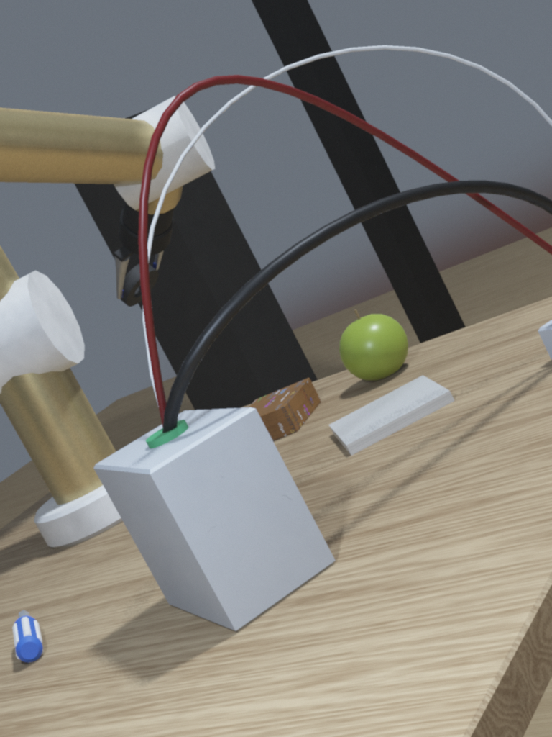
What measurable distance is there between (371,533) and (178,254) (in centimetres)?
304.7

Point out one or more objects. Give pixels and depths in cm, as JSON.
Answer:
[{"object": "tile", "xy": [390, 414], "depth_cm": 95.7}]

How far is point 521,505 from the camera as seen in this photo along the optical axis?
0.664 meters

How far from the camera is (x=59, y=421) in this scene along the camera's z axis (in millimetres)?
1111

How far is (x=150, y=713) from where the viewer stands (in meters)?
0.643

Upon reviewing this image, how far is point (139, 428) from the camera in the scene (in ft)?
19.160

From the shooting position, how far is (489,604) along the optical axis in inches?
22.28

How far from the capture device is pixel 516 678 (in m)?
0.509

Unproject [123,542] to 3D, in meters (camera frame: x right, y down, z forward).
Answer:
(-0.134, 0.153, 1.029)

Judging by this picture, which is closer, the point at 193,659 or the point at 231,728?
the point at 231,728

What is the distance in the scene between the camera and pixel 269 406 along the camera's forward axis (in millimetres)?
1129

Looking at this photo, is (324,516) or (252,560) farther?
(324,516)

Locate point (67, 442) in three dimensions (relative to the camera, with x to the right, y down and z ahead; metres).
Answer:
(-0.199, 0.071, 1.114)

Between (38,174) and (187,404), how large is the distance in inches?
181.61

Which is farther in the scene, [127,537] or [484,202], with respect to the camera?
[127,537]

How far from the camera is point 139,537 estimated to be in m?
0.772

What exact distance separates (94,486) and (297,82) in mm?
2276

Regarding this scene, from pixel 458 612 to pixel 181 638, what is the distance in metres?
0.221
